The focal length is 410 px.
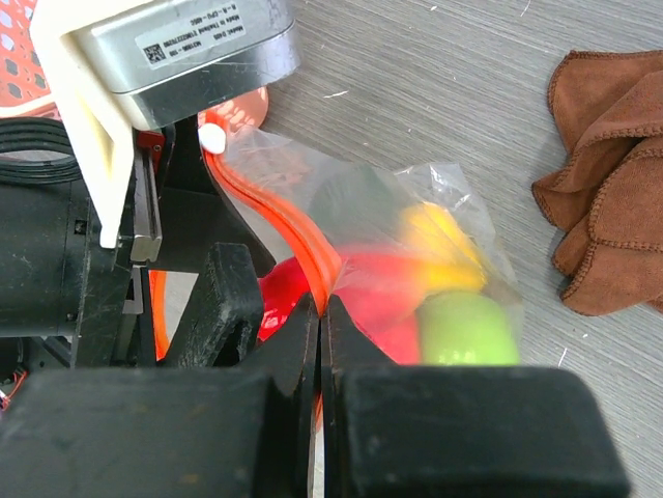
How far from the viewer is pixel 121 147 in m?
0.09

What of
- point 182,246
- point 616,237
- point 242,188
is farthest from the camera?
point 616,237

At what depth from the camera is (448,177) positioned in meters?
0.36

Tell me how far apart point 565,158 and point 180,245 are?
0.32 m

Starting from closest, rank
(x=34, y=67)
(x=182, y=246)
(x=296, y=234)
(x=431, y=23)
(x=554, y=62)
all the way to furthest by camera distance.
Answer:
(x=296, y=234) < (x=182, y=246) < (x=34, y=67) < (x=554, y=62) < (x=431, y=23)

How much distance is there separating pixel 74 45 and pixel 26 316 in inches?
3.15

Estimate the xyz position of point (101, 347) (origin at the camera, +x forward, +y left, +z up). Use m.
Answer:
(0.122, 0.068, -0.028)

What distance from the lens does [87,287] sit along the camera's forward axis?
0.10m

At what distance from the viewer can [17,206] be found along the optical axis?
0.11 m

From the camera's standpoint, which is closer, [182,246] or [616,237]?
[182,246]

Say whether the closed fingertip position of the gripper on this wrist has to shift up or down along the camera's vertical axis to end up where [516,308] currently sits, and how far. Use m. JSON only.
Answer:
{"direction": "down", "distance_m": 0.028}

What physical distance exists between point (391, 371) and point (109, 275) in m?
0.09

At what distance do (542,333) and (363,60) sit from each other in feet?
0.99

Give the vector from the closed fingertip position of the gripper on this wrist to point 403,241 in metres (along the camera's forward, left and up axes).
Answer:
(0.196, -0.068, 0.028)

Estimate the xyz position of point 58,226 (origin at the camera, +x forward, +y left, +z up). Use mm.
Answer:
(117, 77, 8)

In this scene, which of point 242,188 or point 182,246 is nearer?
point 242,188

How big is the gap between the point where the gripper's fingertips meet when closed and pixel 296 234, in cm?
2.6

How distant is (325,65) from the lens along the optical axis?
410mm

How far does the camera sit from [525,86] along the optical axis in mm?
360

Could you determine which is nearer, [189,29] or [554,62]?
[189,29]

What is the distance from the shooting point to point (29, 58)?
31.6 cm

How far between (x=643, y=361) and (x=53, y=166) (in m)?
0.40

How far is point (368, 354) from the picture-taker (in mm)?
89

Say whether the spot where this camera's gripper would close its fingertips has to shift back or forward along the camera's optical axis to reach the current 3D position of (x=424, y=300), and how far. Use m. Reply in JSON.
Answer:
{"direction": "forward", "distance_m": 0.158}

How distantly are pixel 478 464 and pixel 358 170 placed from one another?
0.37 meters

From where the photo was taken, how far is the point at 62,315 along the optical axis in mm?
120

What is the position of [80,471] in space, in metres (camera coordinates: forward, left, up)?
(0.030, 0.018, -0.016)
